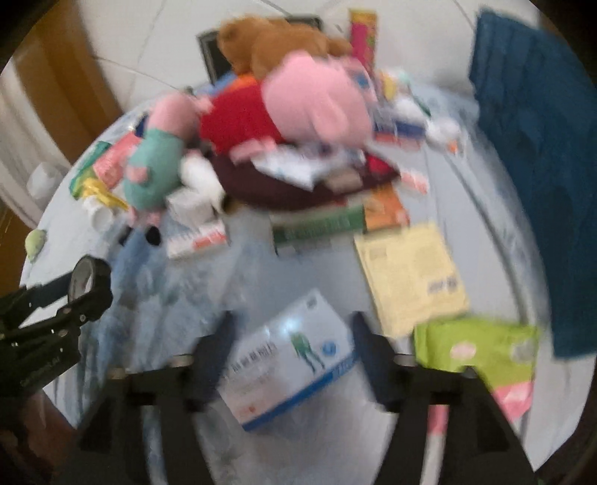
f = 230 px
Which is further off, the surface at (227, 343) or the surface at (197, 292)?

The surface at (197, 292).

Does the surface at (412, 156) fall at a range of less than 44cm from the camera?

Yes.

Please tell me the depth of the surface at (423, 123) as seen from the camera. Report lengths in cm.

24.6cm.

The surface at (215, 155) — depth? Report lengths in cm.

24.2cm.

